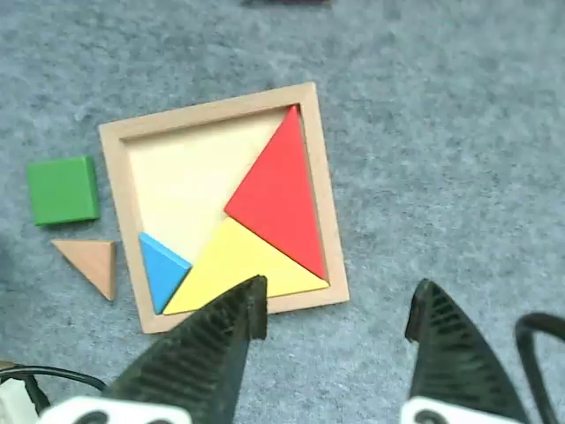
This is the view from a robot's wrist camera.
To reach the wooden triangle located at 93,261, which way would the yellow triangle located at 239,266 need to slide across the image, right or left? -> Left
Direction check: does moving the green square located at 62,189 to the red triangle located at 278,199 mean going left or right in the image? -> Right
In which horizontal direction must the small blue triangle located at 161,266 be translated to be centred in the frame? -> Right
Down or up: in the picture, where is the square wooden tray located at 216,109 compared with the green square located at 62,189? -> Up
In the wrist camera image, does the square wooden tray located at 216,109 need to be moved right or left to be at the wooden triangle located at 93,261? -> Left
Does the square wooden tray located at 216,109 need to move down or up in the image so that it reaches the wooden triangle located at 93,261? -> Down
